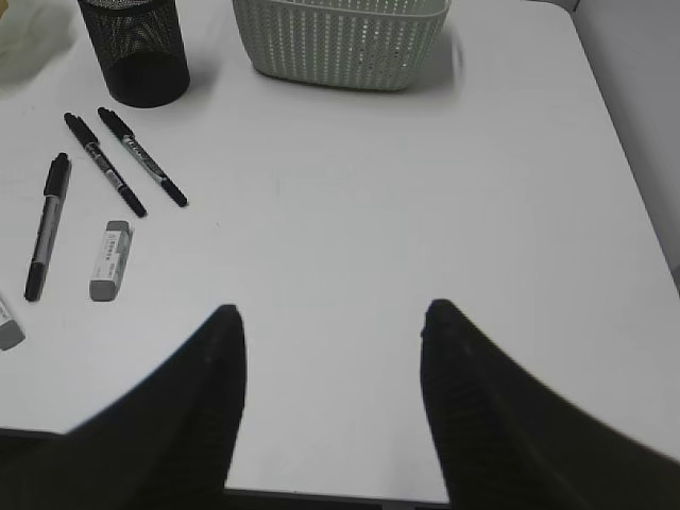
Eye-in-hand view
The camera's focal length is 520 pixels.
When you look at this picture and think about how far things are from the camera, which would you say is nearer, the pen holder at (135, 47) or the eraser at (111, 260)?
The eraser is in front.
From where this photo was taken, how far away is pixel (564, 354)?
Pixel (564, 354) sits about 35.7 centimeters away.
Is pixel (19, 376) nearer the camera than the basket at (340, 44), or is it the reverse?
Closer: pixel (19, 376)
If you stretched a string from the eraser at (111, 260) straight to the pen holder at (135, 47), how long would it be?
They're about 18.7 centimeters apart.
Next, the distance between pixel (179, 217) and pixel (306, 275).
11.2 centimeters
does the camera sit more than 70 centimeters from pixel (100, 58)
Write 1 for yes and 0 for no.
0
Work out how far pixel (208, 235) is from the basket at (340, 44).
My estimate is 20.7 centimeters.
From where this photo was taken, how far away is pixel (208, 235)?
Maybe 39.7 centimeters.
